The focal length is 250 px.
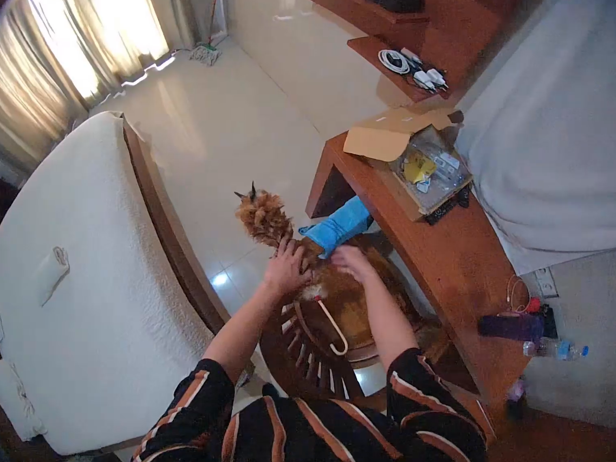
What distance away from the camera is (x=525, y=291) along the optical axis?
65.3cm

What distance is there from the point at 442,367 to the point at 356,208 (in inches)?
23.14

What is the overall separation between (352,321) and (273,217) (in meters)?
0.64

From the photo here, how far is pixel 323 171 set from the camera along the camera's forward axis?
2.833ft

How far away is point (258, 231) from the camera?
59.9 cm

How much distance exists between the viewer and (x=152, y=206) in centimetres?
110.8

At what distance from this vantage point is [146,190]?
45.07 inches

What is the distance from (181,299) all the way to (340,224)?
72.0cm

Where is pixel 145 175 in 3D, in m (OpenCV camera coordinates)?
(-0.974, -0.329, 1.228)

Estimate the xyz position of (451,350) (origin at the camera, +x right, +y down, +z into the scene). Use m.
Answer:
(0.450, 0.376, 0.623)

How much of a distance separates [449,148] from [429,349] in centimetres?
64.2

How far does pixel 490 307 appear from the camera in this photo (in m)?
0.64

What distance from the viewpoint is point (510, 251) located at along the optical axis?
2.188 feet

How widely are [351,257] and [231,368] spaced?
14.88 inches

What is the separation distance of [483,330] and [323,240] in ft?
2.02

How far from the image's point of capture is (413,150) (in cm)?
70.0

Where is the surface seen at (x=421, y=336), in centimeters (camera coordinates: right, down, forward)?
(35.6, 33.6, 67.8)

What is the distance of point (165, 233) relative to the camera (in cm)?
107.6
